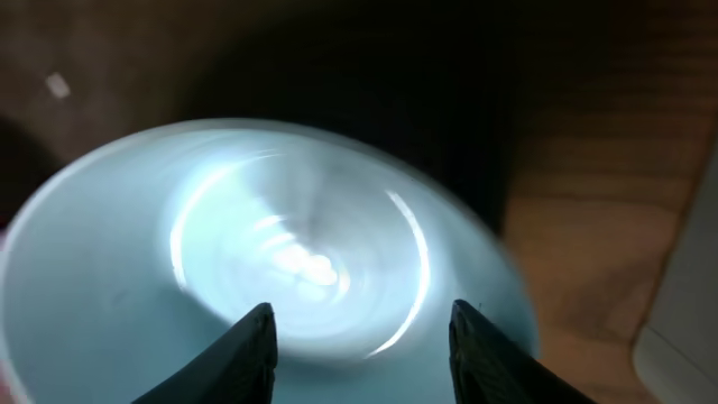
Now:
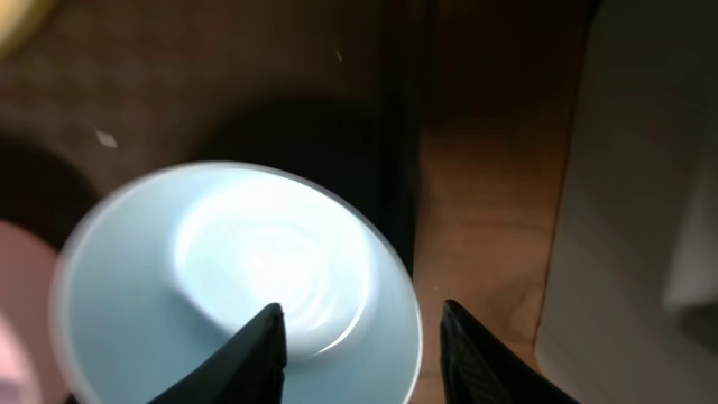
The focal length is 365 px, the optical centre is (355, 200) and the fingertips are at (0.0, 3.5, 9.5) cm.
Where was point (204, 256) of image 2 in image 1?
[209, 244]
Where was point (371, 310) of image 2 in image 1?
[431, 309]
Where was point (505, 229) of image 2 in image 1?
[617, 204]
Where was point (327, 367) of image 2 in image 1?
[372, 373]
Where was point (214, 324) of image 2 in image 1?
[225, 324]
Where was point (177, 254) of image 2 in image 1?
[170, 241]
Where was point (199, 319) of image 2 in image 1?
[206, 318]
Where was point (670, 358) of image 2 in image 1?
out of view
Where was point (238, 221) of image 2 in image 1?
[253, 198]
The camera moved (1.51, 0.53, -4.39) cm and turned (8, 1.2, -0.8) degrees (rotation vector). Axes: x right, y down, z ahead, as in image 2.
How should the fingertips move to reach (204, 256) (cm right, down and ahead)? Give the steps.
In image 1: (209, 244)
Lens distortion: small
Without the rotation = (209, 244) rotated by (-8, -1.2, 0.8) degrees = (195, 295)
Disparity in y = 295 - 256 = 39 px
Pixels from centre = 295 - 200 = 95 px
Depth = (focal length * move down - pixels from centre * move ahead) / disparity = (365 * 0.53 - 95 * (-4.39)) / 39 = (193.45 - (-417.05)) / 39 = 610.5 / 39 = 15.7 cm
Right of the camera = (x - centre x) * depth / focal length = (204 - 355) * 15.7 / 365 = -6.5 cm
Down from the camera = (y - centre y) * depth / focal length = (256 - 200) * 15.7 / 365 = 2.4 cm
From the fingertips = (right, down, depth) - fingertips = (-6.5, 2.4, 15.7) - (0.0, 3.5, 9.5) = (-6.5, -1.1, 6.2) cm
Between the fingers? no
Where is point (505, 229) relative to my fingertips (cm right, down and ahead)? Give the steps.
In image 1: (617, 204)
Lens distortion: small
Without the rotation = (617, 204) rotated by (-8, -1.2, 0.8) degrees = (608, 259)
Disparity in x = 608 - 505 = 103 px
Pixels from centre = 608 - 355 = 253 px
Depth = (focal length * move right - pixels from centre * move ahead) / disparity = (365 * 1.51 - 253 * (-4.39)) / 103 = (551.15 - (-1110.67)) / 103 = 1661.82 / 103 = 16.1 cm
Right of the camera = (x - centre x) * depth / focal length = (505 - 355) * 16.1 / 365 = 6.6 cm
Down from the camera = (y - centre y) * depth / focal length = (229 - 200) * 16.1 / 365 = 1.3 cm
From the fingertips = (right, down, depth) - fingertips = (6.6, 1.3, 16.1) - (0.0, 3.5, 9.5) = (6.6, -2.2, 6.6) cm
Between the fingers? no
